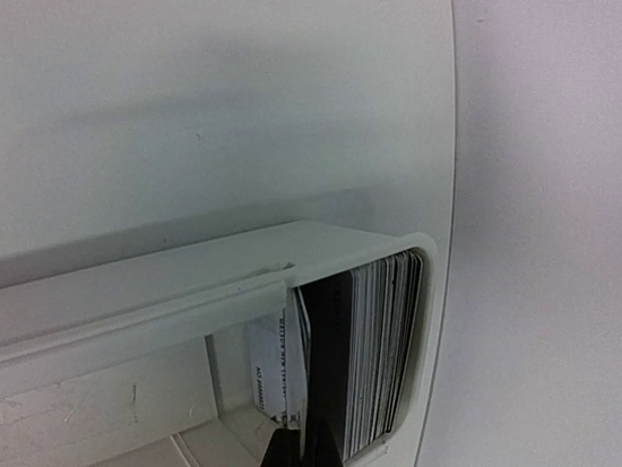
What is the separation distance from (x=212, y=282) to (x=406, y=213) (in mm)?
147

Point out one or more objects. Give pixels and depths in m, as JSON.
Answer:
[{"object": "white tray", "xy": [165, 302], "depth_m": 0.087}]

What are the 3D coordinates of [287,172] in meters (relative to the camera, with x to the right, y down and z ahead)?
(-0.010, -0.026, 0.161)

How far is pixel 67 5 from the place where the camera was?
0.09m

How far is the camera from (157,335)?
0.263ft

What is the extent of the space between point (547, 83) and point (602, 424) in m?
0.24

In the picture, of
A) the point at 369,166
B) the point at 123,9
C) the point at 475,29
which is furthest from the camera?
the point at 475,29

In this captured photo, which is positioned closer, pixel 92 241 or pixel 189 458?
pixel 92 241

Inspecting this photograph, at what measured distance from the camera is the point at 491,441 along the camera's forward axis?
29.5 centimetres

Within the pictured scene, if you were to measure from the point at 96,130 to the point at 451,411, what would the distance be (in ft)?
1.18

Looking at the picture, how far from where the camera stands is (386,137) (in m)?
0.19

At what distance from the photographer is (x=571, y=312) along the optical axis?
0.734 feet

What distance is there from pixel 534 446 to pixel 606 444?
67 millimetres

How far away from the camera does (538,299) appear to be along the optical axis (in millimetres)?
243

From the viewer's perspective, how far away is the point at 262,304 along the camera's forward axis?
9.5cm

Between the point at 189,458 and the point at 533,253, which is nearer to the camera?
the point at 189,458

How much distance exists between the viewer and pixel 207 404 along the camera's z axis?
15.4 centimetres

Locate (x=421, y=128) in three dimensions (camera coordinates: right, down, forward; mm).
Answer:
(63, -60, 212)
